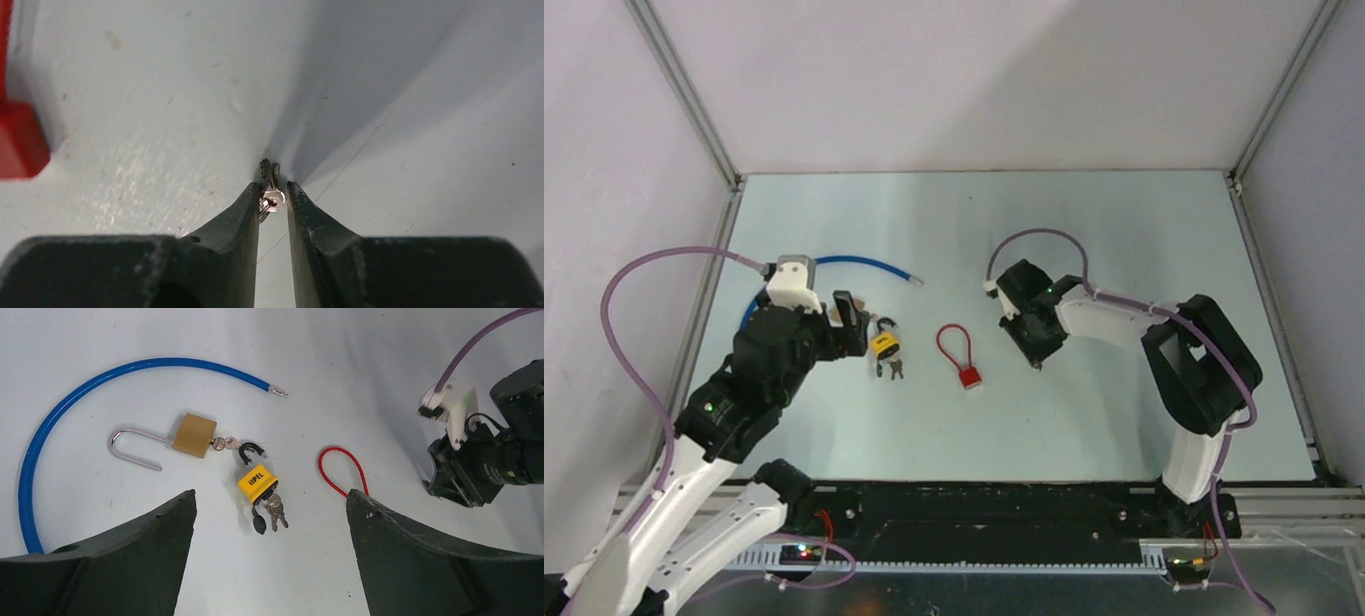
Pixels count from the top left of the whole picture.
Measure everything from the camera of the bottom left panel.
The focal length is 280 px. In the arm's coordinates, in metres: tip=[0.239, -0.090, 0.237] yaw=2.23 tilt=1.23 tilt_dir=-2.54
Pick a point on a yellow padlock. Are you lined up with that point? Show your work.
Yellow padlock: pixel (257, 483)
Spot straight below the gripper: (244, 537)
Error right in the image ≈ 0.013 m
Error up in the image ≈ 0.067 m
Image right, in the arm's axes = (cos(yaw), sin(yaw)) = (cos(2.23), sin(2.23)) = (-0.612, 0.790)
Image up, in the arm's axes = (-sin(yaw), cos(yaw)) = (-0.790, -0.612)
Move = error right * image right + error up * image up = 0.013 * (-0.612, 0.790) + 0.067 * (-0.790, -0.612) = (-0.061, -0.031) m
Goal = tip + move = (0.239, -0.090) + (-0.061, -0.031) = (0.178, -0.121) m
Distance to move = sqrt((-0.061)^2 + (-0.031)^2) = 0.068 m
Lined up (within 0.02 m)? 0.068 >= 0.02, so no
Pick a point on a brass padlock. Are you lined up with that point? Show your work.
Brass padlock: pixel (194, 435)
Spot straight below the gripper: (244, 537)
Error right in the image ≈ -0.075 m
Error up in the image ≈ 0.134 m
Image right, in the arm's axes = (cos(yaw), sin(yaw)) = (cos(2.23), sin(2.23)) = (-0.612, 0.790)
Image up, in the arm's axes = (-sin(yaw), cos(yaw)) = (-0.790, -0.612)
Move = error right * image right + error up * image up = -0.075 * (-0.612, 0.790) + 0.134 * (-0.790, -0.612) = (-0.060, -0.141) m
Goal = tip + move = (0.239, -0.090) + (-0.060, -0.141) = (0.179, -0.231) m
Distance to move = sqrt((-0.060)^2 + (-0.141)^2) = 0.153 m
Lined up (within 0.02 m)? 0.153 >= 0.02, so no
